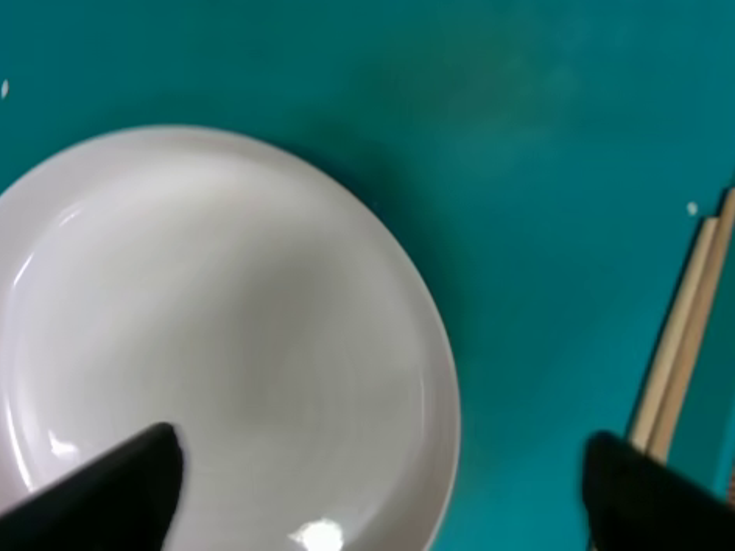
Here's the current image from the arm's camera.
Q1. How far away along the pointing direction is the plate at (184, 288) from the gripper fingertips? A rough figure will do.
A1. about 9 cm

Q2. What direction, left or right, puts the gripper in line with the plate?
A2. left

